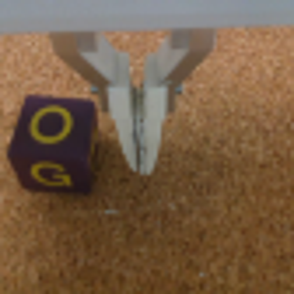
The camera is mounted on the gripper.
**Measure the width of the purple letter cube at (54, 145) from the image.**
Approximately 3.8 cm

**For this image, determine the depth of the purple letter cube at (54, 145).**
Approximately 17.2 cm

